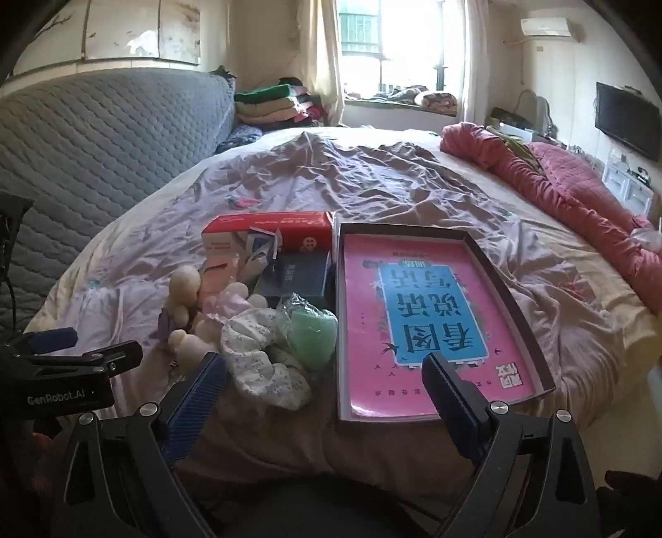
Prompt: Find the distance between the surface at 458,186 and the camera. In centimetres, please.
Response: 64.9 centimetres

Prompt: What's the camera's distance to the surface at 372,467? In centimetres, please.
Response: 17.6 centimetres

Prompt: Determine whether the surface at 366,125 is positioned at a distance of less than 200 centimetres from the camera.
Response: no

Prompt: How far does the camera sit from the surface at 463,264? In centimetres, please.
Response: 35.6 centimetres

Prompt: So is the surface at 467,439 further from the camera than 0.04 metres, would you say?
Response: yes

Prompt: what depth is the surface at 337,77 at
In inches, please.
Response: 75.8 inches

